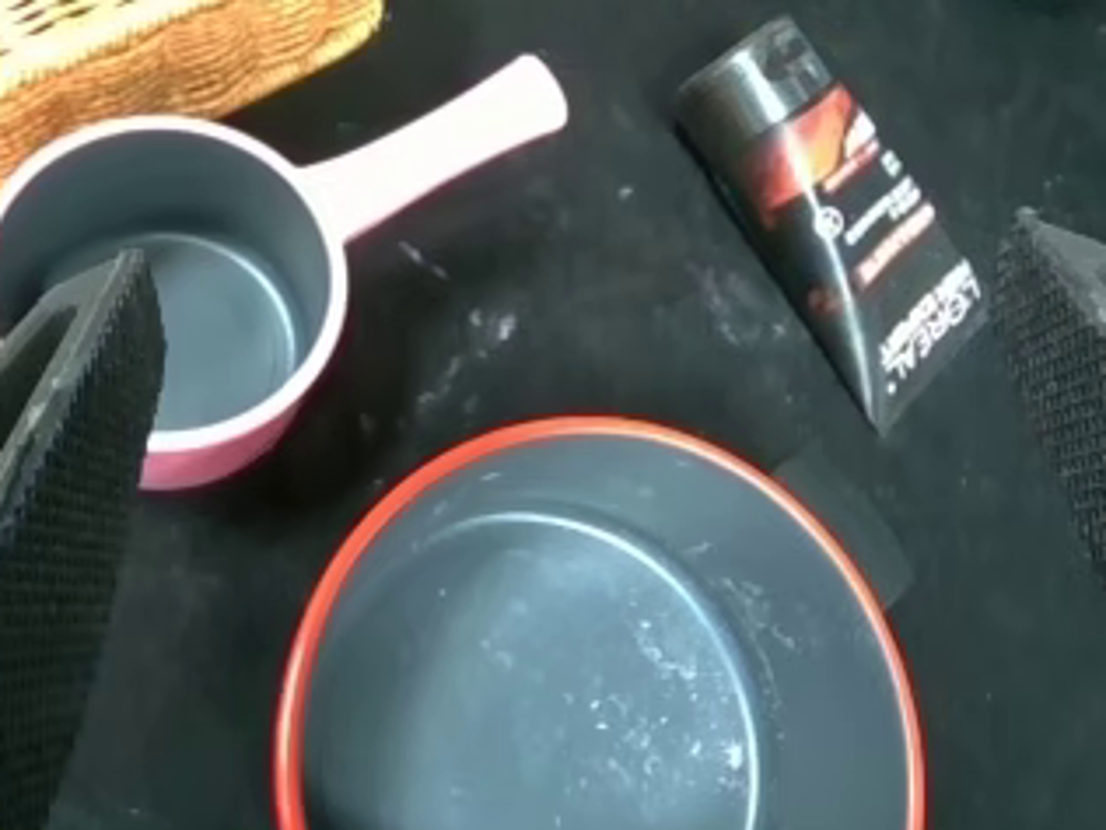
Input: From the camera's view, is it untrue that the pink saucepan is not to the left of the black tube? Format: JSON
Output: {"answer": "yes"}
Input: In a horizontally mirrored copy of this shot, the pink saucepan sits on which side of the black tube, right or left? Format: JSON
Output: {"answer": "right"}
